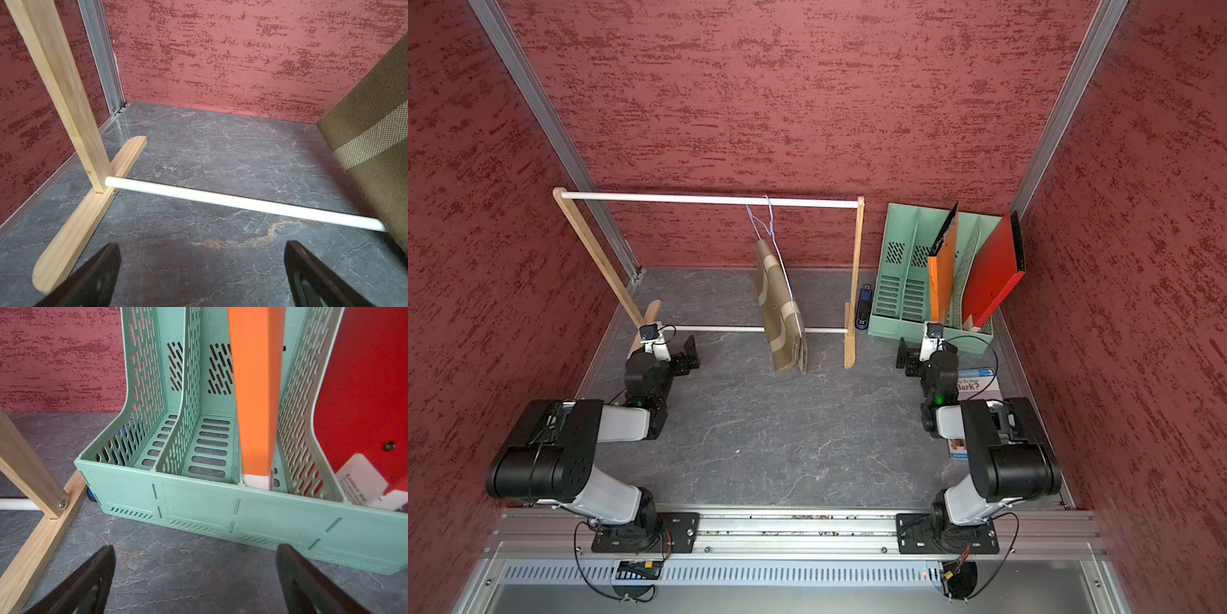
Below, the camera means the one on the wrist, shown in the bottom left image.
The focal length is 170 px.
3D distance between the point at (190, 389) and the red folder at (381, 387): 20.6 cm
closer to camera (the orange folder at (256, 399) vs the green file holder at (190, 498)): The orange folder
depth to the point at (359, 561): 18.1 cm
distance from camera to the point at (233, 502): 15.8 cm
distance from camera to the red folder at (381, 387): 15.9 cm
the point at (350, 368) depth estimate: 19.9 cm
